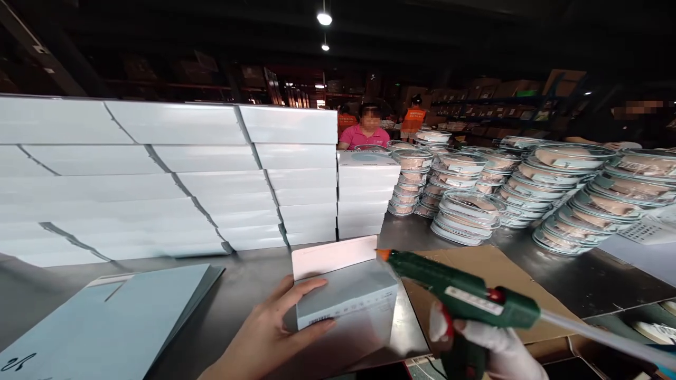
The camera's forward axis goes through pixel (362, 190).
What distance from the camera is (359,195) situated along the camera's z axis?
0.42 meters

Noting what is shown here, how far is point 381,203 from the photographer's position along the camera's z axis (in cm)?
45.8

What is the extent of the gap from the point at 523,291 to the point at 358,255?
1.523 feet

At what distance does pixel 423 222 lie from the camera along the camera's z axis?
672 mm

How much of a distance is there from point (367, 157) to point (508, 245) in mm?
734

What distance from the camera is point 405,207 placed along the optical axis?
0.66 meters

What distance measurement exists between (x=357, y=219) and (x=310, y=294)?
0.29 m

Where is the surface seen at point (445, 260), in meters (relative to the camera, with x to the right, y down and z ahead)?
(0.233, 0.260, 0.472)

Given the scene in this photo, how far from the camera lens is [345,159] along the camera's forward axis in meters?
0.40

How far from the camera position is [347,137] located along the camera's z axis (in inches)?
55.13

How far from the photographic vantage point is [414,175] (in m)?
0.56

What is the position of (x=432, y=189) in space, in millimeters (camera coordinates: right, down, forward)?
(257, -9, 618)

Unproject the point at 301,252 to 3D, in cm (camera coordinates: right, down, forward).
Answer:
(-8.8, 11.6, 24.0)

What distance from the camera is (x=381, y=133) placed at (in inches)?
56.17

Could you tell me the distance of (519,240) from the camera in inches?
24.69

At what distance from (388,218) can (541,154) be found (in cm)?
53.3
